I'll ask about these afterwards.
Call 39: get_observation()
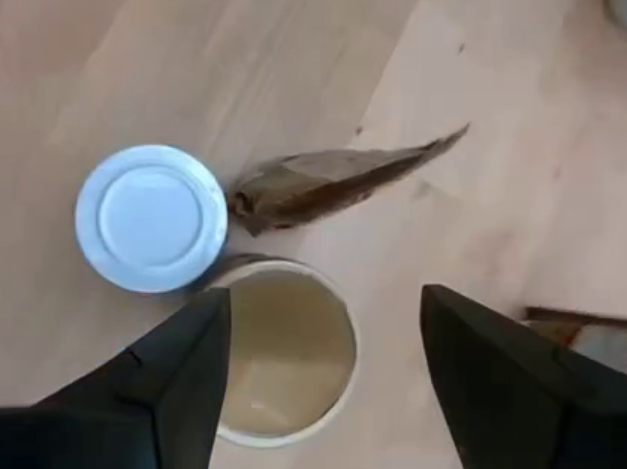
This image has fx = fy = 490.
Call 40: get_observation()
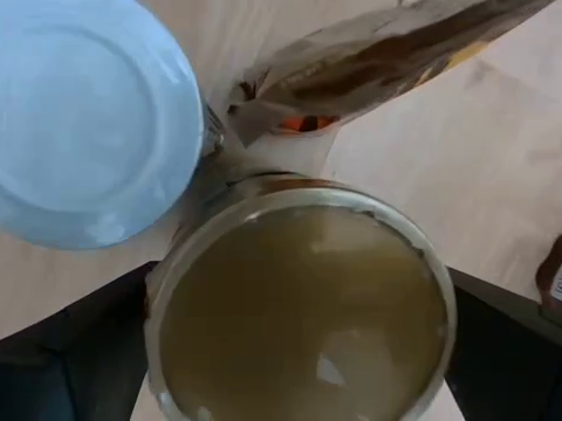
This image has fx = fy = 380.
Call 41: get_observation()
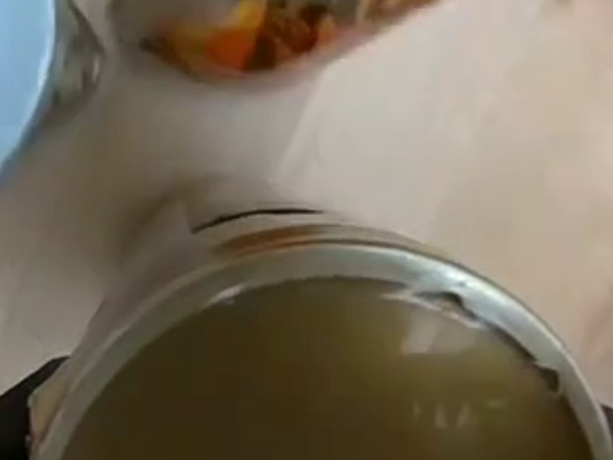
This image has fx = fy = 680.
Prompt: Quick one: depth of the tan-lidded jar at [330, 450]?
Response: roughly 6.9 centimetres

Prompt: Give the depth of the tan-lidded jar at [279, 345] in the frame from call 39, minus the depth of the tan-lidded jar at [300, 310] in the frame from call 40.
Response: 8.2 centimetres

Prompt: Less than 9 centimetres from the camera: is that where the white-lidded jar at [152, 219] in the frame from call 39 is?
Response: no

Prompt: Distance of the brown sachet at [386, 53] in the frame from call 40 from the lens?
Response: roughly 6.6 centimetres

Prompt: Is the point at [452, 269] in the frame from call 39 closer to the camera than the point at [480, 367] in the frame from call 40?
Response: no

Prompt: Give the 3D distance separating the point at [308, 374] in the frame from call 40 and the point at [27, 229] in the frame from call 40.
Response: roughly 5.7 centimetres

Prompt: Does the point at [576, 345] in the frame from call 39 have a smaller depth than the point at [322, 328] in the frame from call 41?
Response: no

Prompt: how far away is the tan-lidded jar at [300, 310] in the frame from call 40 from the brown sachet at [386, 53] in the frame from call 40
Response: roughly 4.8 centimetres

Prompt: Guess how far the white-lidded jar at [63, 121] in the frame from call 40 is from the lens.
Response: roughly 5.7 centimetres

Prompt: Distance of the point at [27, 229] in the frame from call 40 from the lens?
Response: roughly 6.0 centimetres

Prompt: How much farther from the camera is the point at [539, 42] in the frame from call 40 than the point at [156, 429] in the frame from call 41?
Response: 12.2 centimetres

